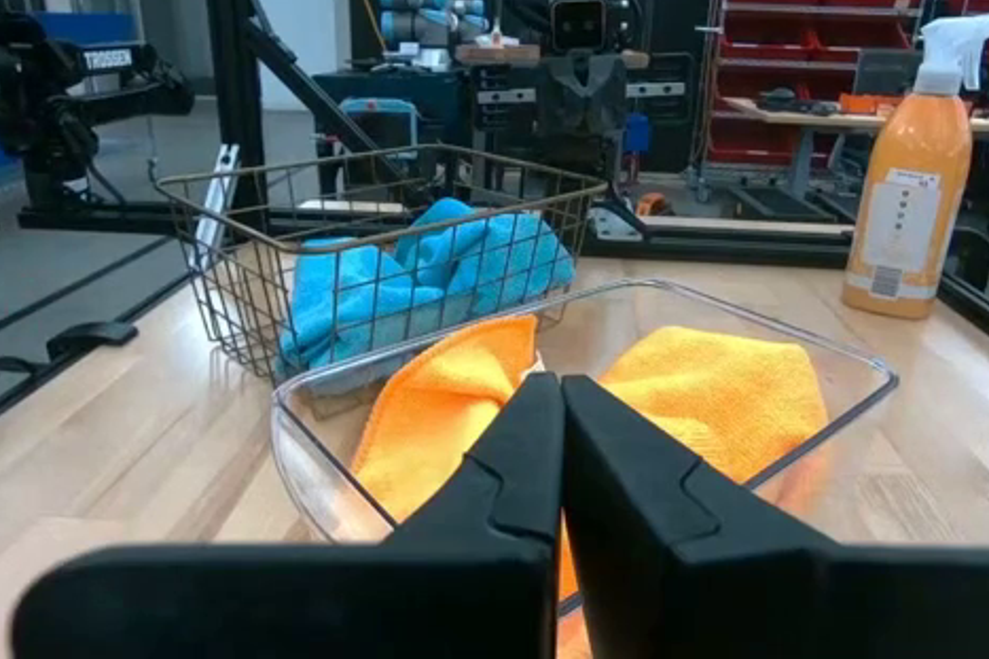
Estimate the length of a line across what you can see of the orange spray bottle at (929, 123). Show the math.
Actual size: about 24.6 cm
Edges: (882, 312), (956, 18)
Apparent size = sqrt((956 - 882)^2 + (312 - 18)^2) = 303 px
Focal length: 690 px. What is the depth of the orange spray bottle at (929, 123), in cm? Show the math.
Distance from the camera = focal length * actual size / apparent size = 690 * 24.6 / 303 = 56.0 cm
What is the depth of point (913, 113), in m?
0.57
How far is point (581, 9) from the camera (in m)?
0.56
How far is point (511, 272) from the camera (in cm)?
51.3
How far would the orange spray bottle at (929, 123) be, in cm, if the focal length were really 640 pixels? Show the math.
Distance from the camera = focal length * actual size / apparent size = 640 * 24.6 / 303 = 52.0 cm
